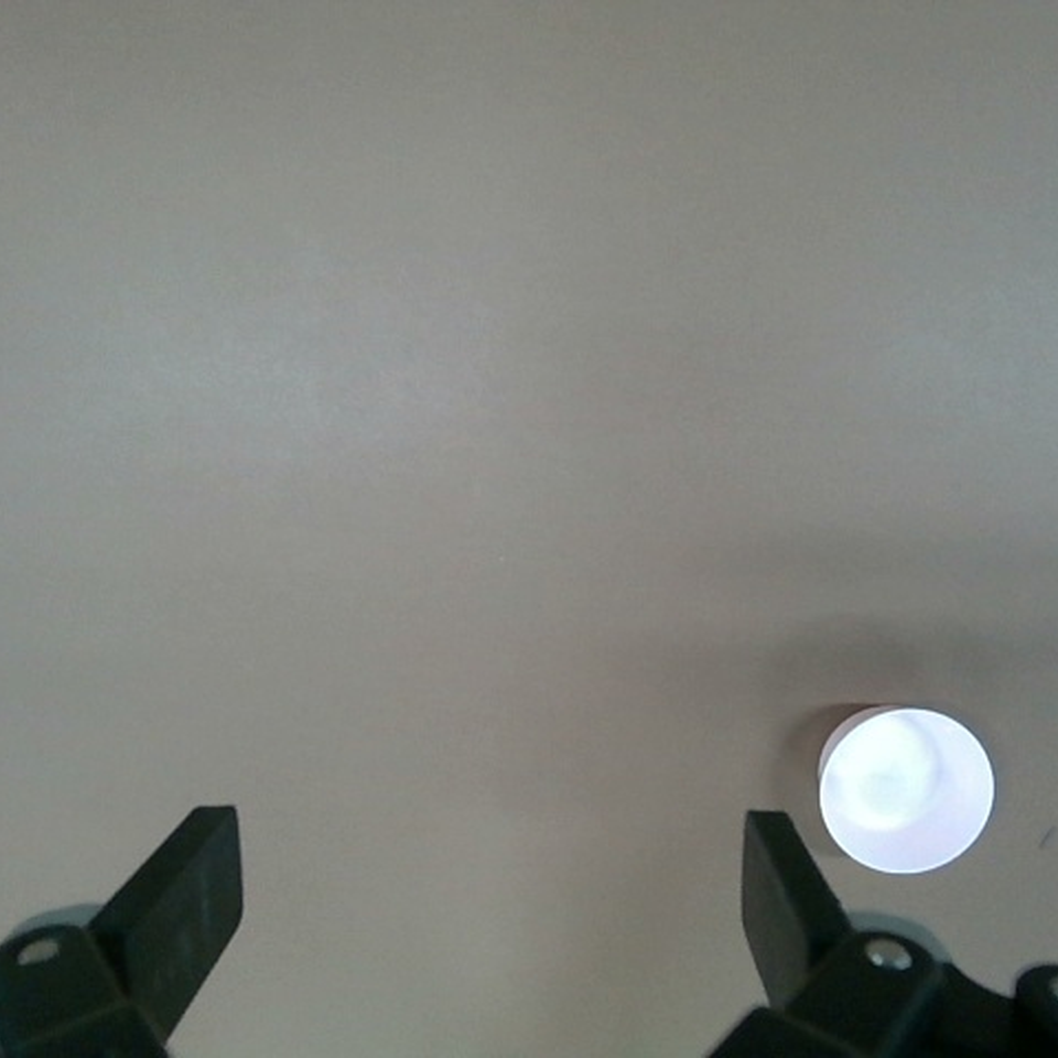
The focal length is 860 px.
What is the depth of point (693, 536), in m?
0.612
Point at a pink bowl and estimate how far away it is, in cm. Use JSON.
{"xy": [904, 787], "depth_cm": 60.9}
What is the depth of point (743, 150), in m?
0.581
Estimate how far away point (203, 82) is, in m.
0.586
